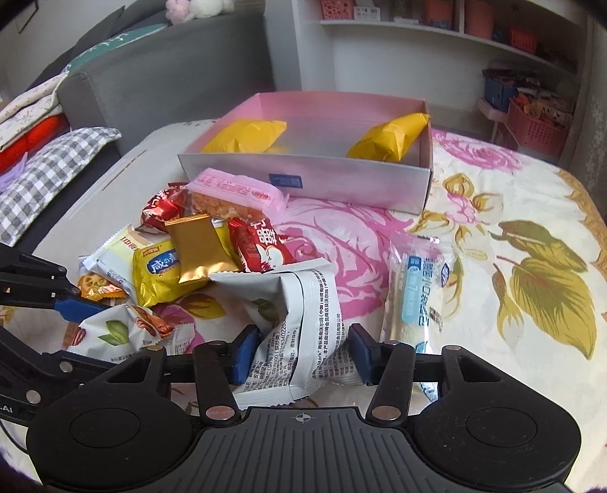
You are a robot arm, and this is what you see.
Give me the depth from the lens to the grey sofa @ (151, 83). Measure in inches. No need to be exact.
20
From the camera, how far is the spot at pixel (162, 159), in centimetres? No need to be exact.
36
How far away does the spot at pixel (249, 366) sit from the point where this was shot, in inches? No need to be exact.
4
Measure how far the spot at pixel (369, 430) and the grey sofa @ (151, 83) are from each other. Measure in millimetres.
737
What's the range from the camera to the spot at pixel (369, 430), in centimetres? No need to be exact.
5
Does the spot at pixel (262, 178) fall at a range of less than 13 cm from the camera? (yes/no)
No
